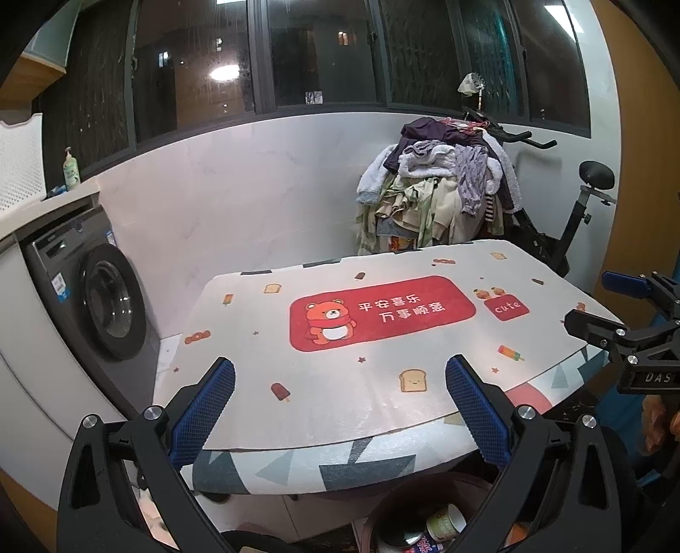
Seen from the camera, the point at (202, 194) lies further off than the point at (156, 410) by about 983 millimeters.
The distance from the camera to the point at (505, 107) is 1298 millimeters.
The estimated depth of the point at (265, 249) from the camera is 1293 millimeters.
The camera is separated from the point at (285, 114) by 1069 millimeters.
